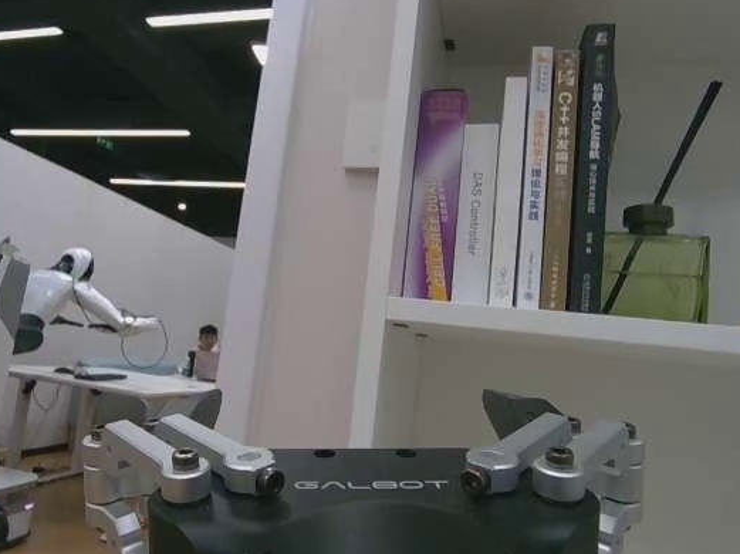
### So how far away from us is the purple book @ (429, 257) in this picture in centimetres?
48.7 cm.

